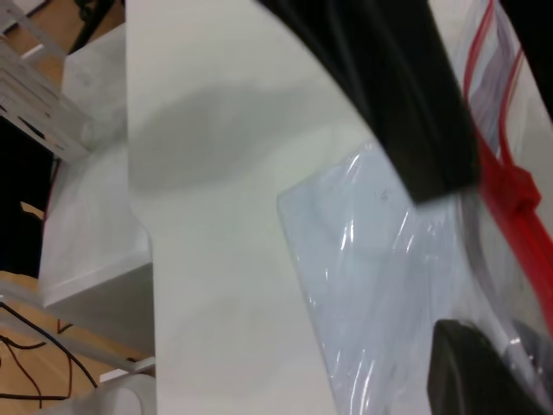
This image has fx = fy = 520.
deeper of pixel (180, 333) and pixel (181, 152) - pixel (181, 152)
sensor-to-pixel (225, 290) distance - 40.3 centimetres
camera-nearest of pixel (168, 21) and pixel (73, 150) - pixel (168, 21)
farther one between pixel (123, 314) and pixel (353, 138) - pixel (123, 314)
est. distance pixel (180, 333) to pixel (225, 290) - 4.8 centimetres
real distance pixel (168, 21) to pixel (181, 152) - 20.7 centimetres
d(pixel (123, 314), pixel (353, 138)) - 84.0 centimetres
